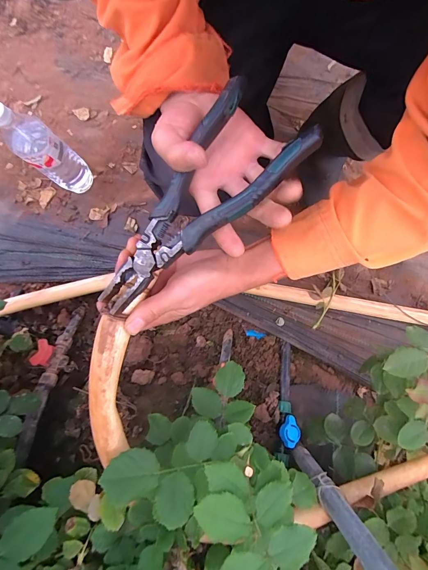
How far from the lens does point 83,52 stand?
720 mm

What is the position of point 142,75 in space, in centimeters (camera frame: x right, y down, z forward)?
(-6.7, -19.7, 28.9)

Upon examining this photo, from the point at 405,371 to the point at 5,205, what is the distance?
0.790 meters

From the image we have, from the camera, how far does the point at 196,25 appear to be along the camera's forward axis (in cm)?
28.9

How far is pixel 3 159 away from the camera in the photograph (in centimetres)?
69.4

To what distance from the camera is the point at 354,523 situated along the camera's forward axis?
323mm

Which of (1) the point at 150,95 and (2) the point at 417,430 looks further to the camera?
(2) the point at 417,430

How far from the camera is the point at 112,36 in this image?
28.26 inches

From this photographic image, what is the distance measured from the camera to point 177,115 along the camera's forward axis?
0.259m

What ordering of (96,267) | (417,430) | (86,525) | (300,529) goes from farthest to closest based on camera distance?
(96,267) → (417,430) → (86,525) → (300,529)

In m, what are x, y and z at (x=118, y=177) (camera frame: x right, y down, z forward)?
(-0.207, -0.233, 0.668)

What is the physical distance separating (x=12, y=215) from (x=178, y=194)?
22.97 inches

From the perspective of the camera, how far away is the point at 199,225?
0.811 ft

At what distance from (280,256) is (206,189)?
9.2 cm

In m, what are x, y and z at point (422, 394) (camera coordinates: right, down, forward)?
(0.209, 0.110, 0.309)

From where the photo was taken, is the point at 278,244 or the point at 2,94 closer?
the point at 278,244

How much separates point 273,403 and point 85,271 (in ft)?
1.418

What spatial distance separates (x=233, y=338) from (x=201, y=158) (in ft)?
1.336

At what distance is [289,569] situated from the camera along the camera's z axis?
8.55 inches

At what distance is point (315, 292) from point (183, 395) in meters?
0.317

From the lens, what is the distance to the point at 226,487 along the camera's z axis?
9.31 inches

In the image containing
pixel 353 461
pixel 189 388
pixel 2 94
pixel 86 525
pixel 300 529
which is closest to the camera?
pixel 300 529

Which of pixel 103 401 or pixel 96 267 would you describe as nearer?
pixel 103 401
